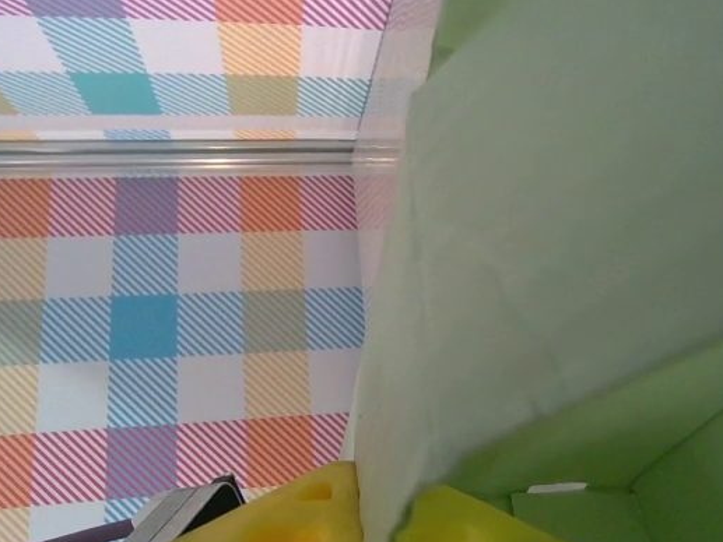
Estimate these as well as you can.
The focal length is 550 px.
For this image, determine the depth of the spot at pixel (99,468). The depth is 67.8 cm.
For this image, determine the depth of the spot at pixel (27,456). The depth is 67.0 cm.
For this image, determine the depth of the spot at pixel (320,352). The depth is 75.9 cm.
For this image, determine the depth of the spot at pixel (162,294). The depth is 75.1 cm.
For this image, determine the depth of the spot at pixel (17,159). The depth is 75.3 cm.
For this image, determine the depth of the spot at pixel (132,64). The depth is 62.4 cm.
What is the distance between the spot at pixel (132,64) and the spot at pixel (271,87), measured point to point? approx 16.1 cm
